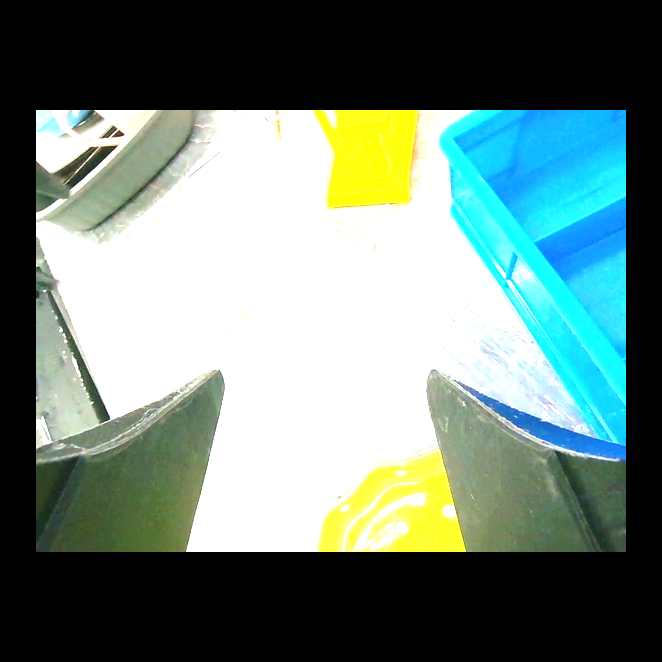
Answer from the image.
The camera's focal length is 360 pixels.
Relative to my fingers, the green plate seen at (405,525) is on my right.
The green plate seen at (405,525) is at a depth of 0.248 m.
